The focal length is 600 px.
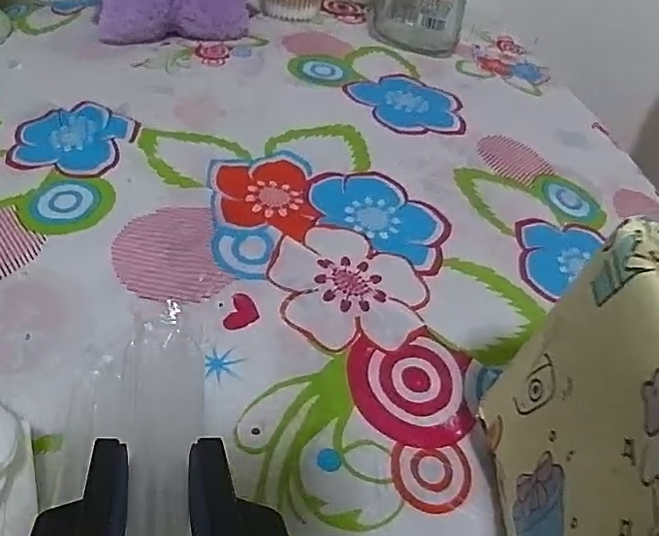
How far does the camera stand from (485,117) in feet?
1.335

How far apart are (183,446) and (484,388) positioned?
129 mm

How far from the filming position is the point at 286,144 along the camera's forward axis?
335 mm

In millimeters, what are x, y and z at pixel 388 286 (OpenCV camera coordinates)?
(26, 8, 260)

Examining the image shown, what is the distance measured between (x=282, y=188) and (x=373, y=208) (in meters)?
0.048

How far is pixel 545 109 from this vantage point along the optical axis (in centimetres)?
44.5

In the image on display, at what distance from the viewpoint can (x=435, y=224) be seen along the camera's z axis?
0.300 m

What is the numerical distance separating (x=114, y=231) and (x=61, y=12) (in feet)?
1.153

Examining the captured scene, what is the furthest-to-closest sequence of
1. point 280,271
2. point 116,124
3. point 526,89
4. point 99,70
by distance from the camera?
point 526,89
point 99,70
point 116,124
point 280,271

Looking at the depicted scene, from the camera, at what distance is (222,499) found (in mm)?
95

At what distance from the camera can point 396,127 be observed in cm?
37.1

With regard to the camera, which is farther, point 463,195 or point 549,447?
point 463,195

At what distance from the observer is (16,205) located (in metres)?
0.265

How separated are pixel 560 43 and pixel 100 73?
1.769 feet

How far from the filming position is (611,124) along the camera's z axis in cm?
74.2

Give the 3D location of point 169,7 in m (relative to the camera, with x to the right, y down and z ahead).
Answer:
(-0.112, -0.203, 0.419)

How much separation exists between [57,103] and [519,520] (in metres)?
0.347

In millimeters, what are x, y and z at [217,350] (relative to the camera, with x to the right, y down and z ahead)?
(-42, 31, 219)

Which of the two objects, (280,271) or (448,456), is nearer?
(448,456)

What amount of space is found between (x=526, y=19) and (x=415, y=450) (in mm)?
589

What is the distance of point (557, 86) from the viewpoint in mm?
491

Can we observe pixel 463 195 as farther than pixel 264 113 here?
No

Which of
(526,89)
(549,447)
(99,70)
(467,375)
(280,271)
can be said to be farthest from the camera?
(526,89)
